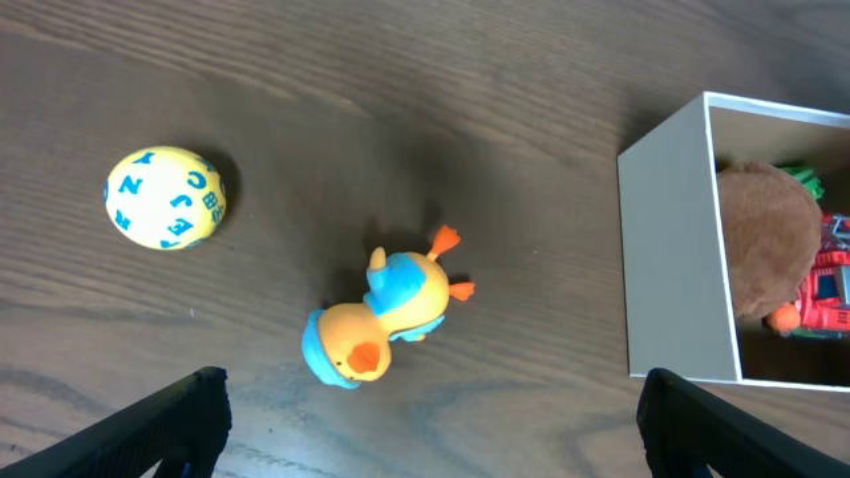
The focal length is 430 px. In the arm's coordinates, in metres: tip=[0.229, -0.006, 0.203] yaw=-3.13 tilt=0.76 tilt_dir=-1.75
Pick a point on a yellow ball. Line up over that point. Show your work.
Yellow ball: pixel (164, 190)
Spot straight below the gripper: (376, 375)
Gap right in the image ≈ -0.128 m
Gap up in the image ≈ 0.100 m
Image right, in the arm's axes = (cos(yaw), sin(yaw)) = (cos(-3.13), sin(-3.13)) = (-1.000, -0.012)
Image up, in the arm's axes = (-sin(yaw), cos(yaw)) = (0.012, -1.000)
Move = gap right · image right + gap up · image up = -0.128 · (-1.000, -0.012) + 0.100 · (0.012, -1.000) = (0.129, -0.098) m
Goal = tip + move = (0.229, -0.006) + (0.129, -0.098) = (0.358, -0.104) m
Distance to move = √(0.129² + (-0.098)²) = 0.162 m
Lined up to begin with (within 0.02 m)? 0.162 ≥ 0.02, so no
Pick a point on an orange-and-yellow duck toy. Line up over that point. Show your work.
Orange-and-yellow duck toy: pixel (352, 331)
Spot straight below the gripper: (376, 375)
Gap right in the image ≈ -0.016 m
Gap up in the image ≈ 0.025 m
Image right, in the arm's axes = (cos(yaw), sin(yaw)) = (cos(-3.13), sin(-3.13)) = (-1.000, -0.012)
Image up, in the arm's axes = (-sin(yaw), cos(yaw)) = (0.012, -1.000)
Move = gap right · image right + gap up · image up = -0.016 · (-1.000, -0.012) + 0.025 · (0.012, -1.000) = (0.016, -0.025) m
Goal = tip + move = (0.229, -0.006) + (0.016, -0.025) = (0.245, -0.031) m
Distance to move = √(0.016² + (-0.025)²) = 0.030 m
Lined up to begin with (within 0.02 m)? 0.030 ≥ 0.02, so no
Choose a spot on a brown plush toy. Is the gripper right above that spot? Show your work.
Brown plush toy: pixel (768, 206)
Spot straight below the gripper: (376, 375)
Gap right in the image ≈ 0.257 m
Gap up in the image ≈ 0.111 m
Image right, in the arm's axes = (cos(yaw), sin(yaw)) = (cos(-3.13), sin(-3.13)) = (-1.000, -0.012)
Image up, in the arm's axes = (-sin(yaw), cos(yaw)) = (0.012, -1.000)
Move = gap right · image right + gap up · image up = 0.257 · (-1.000, -0.012) + 0.111 · (0.012, -1.000) = (-0.256, -0.114) m
Goal = tip + move = (0.229, -0.006) + (-0.256, -0.114) = (-0.027, -0.120) m
Distance to move = √((-0.256)² + (-0.114)²) = 0.280 m
Lined up (within 0.02 m)? 0.280 ≥ 0.02, so no
